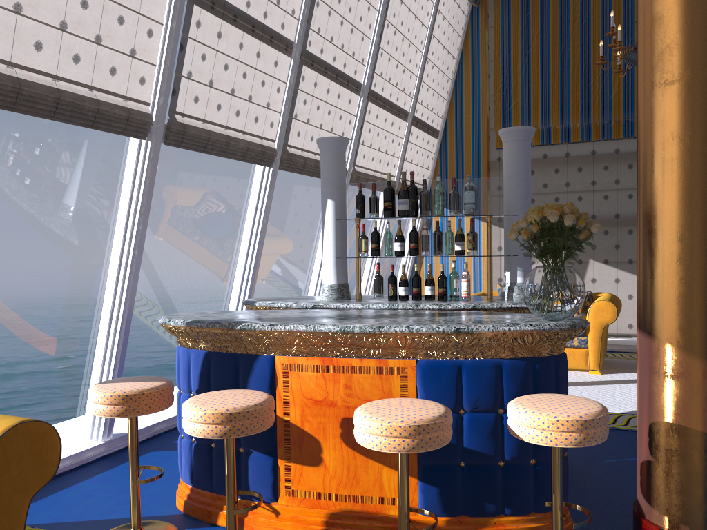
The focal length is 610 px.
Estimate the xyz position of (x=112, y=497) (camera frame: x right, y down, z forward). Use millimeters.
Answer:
(-1474, 1316, 3558)

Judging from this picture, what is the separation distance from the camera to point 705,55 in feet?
8.28

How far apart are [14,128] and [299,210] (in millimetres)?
12007

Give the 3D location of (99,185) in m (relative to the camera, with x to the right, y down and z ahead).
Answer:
(-10.25, -3.28, 23.46)

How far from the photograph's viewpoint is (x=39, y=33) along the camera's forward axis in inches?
125

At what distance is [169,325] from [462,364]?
61.2 inches

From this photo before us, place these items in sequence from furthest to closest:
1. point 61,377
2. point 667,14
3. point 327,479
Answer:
point 61,377
point 327,479
point 667,14

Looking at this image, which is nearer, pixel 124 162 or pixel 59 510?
pixel 59 510

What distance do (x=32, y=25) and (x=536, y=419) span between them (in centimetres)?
308

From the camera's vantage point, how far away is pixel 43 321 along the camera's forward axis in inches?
878

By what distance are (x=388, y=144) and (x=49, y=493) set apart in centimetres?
542

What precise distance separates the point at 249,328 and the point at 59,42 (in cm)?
188

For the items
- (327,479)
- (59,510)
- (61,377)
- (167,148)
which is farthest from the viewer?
(167,148)

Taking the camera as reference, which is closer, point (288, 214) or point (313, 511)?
point (313, 511)

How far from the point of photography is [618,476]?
3.76 metres

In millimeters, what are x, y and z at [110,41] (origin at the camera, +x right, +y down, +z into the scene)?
(-1496, -1343, 3579)

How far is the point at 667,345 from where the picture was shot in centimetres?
266

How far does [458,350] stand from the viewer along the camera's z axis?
9.27 ft

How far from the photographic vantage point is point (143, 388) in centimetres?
286

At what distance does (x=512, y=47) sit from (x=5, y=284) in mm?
19584

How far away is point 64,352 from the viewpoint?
75.5 feet

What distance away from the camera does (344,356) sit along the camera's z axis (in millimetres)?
2921

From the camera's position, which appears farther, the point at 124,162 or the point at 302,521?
the point at 124,162
